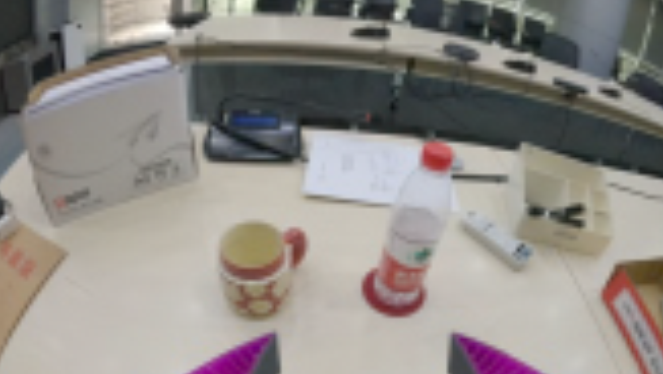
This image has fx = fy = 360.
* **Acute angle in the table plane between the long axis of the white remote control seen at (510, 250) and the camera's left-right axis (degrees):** 49
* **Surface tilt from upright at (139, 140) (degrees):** 1
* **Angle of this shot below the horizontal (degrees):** 36
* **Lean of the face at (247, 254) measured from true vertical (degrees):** 87
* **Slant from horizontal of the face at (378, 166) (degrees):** 3
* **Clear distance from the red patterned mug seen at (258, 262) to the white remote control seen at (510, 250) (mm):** 281
